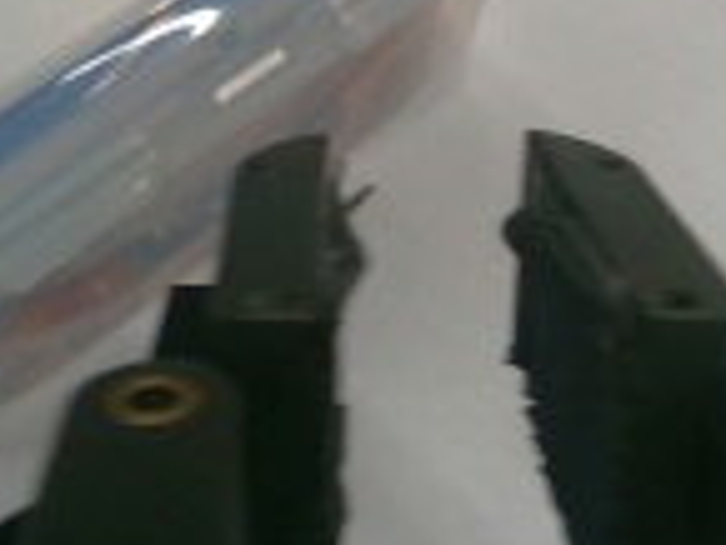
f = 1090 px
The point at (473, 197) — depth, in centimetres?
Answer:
17.1 centimetres
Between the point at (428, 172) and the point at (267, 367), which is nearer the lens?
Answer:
The point at (267, 367)
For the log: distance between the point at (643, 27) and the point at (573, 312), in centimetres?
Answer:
11.1 centimetres
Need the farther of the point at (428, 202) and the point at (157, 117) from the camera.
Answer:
The point at (428, 202)
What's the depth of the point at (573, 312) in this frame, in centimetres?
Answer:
8.8 centimetres
